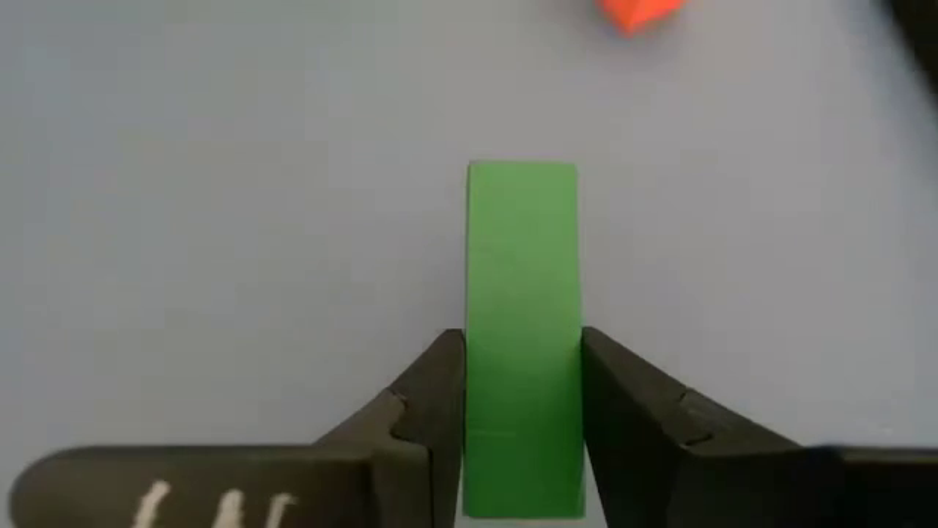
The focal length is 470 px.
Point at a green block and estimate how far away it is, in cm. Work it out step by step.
Position in the image: (522, 474)
Endpoints: (466, 340), (579, 340)
Apparent size = 579 - 466 = 113 px
Real size ≈ 2.2 cm
Distance = focal length · real size / apparent size = 470 · 2.2 / 113 = 9.2 cm
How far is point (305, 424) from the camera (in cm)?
12.8
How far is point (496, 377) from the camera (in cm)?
8.9
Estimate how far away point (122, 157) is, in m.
0.145
